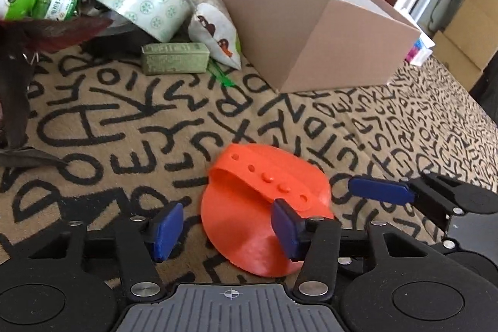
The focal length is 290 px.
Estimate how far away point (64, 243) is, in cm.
7.9
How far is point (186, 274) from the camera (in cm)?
14.5
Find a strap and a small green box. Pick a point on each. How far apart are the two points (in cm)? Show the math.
Strap: at (267, 178), depth ≈ 18.8 cm
Small green box: at (176, 58), depth ≈ 24.9 cm
Gap in the image plane ≈ 12.3 cm
Depth gap = 24.9 − 18.8 = 6.1 cm
Total distance = √(gap in the image plane² + depth gap²) = √(12.3² + 6.1²) = 13.7 cm
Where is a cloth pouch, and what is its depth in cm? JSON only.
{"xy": [218, 31], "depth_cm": 26.7}
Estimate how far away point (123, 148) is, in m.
0.19
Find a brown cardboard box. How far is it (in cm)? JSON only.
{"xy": [294, 12], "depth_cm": 24.7}
